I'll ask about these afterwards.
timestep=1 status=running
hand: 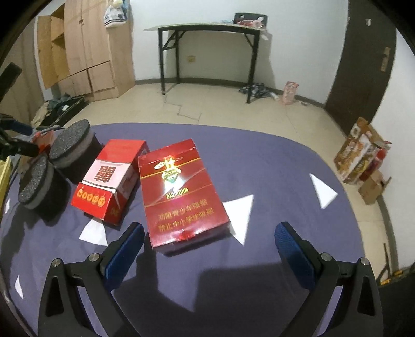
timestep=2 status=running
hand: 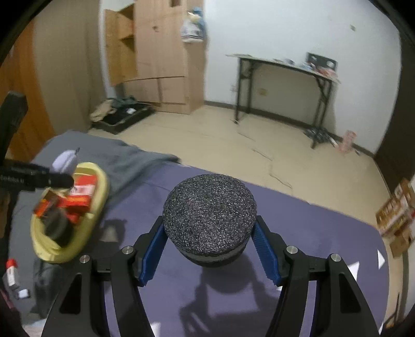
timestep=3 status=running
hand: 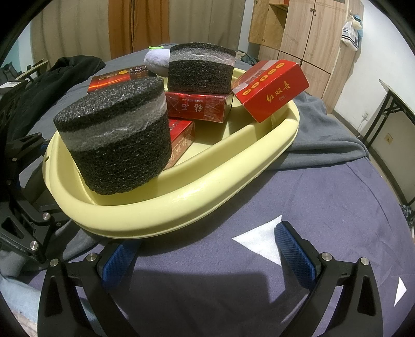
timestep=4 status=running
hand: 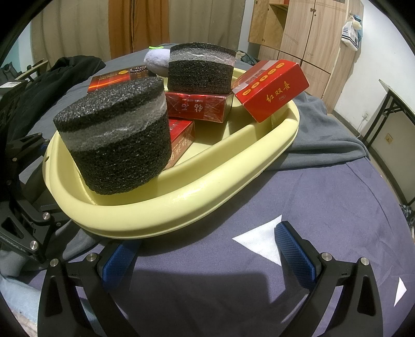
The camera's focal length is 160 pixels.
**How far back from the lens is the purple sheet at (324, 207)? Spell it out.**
Thirteen centimetres

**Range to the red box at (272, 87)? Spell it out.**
Twelve centimetres

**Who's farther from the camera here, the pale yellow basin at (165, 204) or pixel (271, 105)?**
Pixel (271, 105)

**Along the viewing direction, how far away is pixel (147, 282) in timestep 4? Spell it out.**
Nine centimetres

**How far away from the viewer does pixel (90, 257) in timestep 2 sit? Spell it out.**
Six centimetres

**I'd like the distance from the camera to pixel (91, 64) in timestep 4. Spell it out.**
Forty-five centimetres

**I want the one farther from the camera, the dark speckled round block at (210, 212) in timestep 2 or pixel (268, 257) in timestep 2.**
The dark speckled round block at (210, 212) in timestep 2

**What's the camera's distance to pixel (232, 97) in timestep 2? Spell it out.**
One hundred ninety-six centimetres

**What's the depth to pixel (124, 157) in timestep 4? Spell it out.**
Eight centimetres

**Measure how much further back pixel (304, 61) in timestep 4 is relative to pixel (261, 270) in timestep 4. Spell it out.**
One hundred nineteen centimetres

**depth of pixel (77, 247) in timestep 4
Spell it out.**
Nine centimetres

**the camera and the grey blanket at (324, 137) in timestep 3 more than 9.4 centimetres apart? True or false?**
True

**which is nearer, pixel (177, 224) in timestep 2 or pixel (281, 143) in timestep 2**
Pixel (177, 224) in timestep 2

